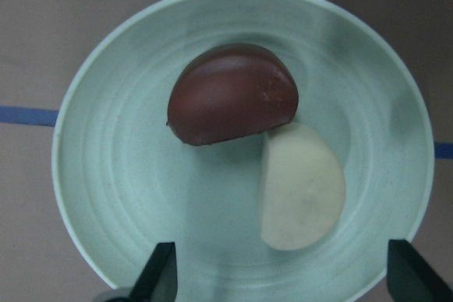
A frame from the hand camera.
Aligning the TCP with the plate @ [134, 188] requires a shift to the left.
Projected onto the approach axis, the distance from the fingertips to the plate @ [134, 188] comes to 0.053 m.
